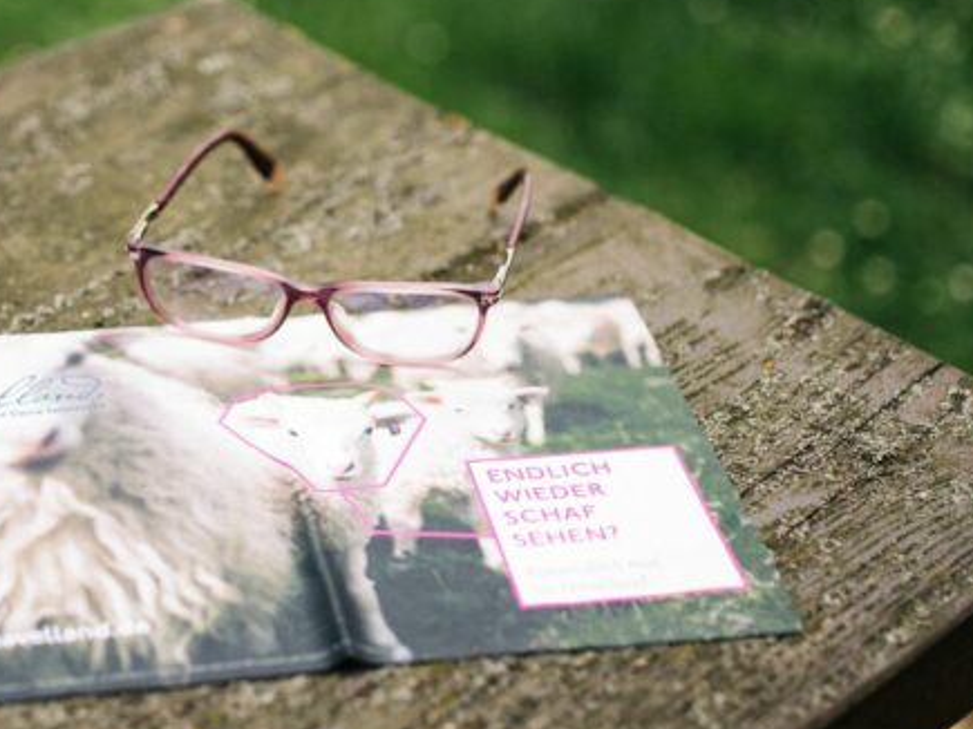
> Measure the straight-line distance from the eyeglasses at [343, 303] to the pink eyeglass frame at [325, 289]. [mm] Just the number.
29
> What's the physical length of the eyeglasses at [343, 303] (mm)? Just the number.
129
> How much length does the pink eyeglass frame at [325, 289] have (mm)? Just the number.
132
